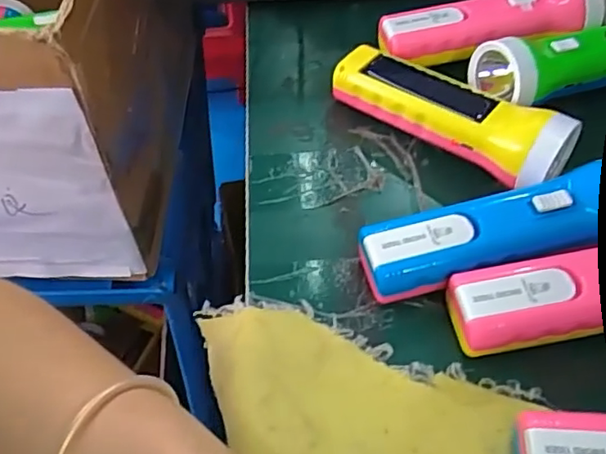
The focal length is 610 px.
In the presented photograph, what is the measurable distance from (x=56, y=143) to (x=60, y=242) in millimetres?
121

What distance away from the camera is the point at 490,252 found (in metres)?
0.325

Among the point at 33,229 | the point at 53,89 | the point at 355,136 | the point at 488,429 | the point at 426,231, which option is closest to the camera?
the point at 488,429

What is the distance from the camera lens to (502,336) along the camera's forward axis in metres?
0.306

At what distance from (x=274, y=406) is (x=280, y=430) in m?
0.012

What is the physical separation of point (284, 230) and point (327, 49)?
0.175 m

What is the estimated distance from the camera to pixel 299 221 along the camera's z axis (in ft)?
1.245

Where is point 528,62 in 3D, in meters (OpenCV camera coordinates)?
(0.153, -0.112, 0.410)

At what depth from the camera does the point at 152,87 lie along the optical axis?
53.3 centimetres

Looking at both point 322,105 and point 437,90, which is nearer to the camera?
point 437,90

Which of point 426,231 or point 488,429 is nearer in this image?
point 488,429

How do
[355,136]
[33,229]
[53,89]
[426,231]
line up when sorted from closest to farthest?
[426,231] < [53,89] < [355,136] < [33,229]

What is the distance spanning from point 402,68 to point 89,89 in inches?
8.19

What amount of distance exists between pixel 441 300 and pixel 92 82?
0.856ft

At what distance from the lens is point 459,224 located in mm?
330

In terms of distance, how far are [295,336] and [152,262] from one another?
0.864ft

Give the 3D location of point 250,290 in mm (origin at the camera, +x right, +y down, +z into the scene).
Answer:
(-30, 36, 347)

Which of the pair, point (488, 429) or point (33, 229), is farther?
point (33, 229)

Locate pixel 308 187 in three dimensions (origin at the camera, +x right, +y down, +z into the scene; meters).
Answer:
(0.004, -0.026, 0.394)

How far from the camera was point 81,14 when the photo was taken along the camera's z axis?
1.247 feet

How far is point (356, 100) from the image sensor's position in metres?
0.418

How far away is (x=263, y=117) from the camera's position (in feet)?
1.415

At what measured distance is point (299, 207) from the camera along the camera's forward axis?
38.5 cm
